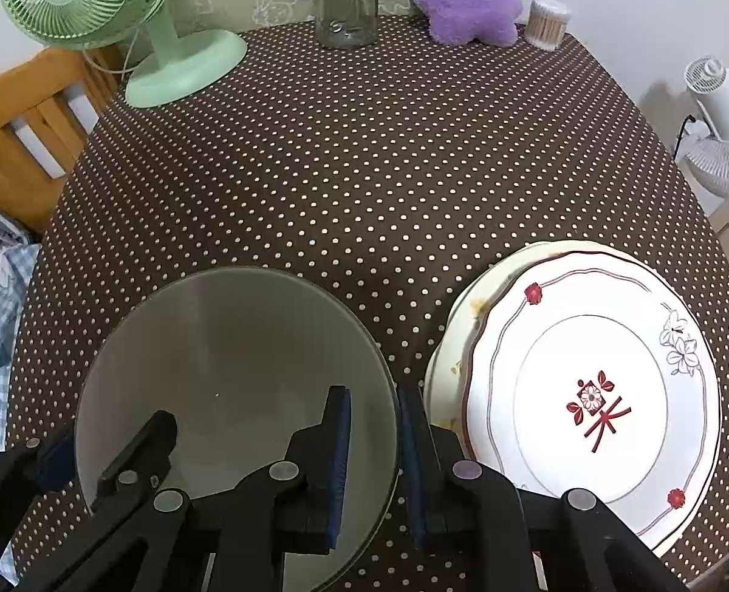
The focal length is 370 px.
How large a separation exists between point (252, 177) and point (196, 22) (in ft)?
1.173

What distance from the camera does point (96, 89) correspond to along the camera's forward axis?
411 millimetres

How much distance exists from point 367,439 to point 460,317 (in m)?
0.094

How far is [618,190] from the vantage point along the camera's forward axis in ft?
0.914

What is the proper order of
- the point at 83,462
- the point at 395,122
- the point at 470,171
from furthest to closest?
the point at 395,122 → the point at 470,171 → the point at 83,462

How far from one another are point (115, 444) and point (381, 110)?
13.03 inches

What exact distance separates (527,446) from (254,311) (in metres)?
0.148

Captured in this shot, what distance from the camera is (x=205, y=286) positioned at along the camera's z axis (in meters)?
0.141

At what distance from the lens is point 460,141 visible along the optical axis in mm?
301

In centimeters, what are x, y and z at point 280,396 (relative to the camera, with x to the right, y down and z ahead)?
(-3.5, 4.2, 15.2)

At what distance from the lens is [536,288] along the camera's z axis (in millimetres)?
184

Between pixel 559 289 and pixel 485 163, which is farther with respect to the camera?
pixel 485 163

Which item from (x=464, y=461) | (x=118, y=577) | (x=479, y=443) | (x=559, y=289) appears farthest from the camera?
(x=559, y=289)

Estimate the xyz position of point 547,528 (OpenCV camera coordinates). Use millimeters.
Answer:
(39, 49, 61)

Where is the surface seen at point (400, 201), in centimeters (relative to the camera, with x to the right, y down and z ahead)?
(2.7, -7.0, 27.1)

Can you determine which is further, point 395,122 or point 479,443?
point 395,122

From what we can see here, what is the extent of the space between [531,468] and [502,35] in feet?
1.536

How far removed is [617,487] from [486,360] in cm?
11.5

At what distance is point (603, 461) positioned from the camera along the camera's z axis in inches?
6.42

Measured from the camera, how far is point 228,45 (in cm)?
37.5

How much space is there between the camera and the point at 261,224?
0.266m

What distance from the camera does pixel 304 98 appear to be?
33.5cm

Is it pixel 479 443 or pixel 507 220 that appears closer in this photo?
pixel 479 443
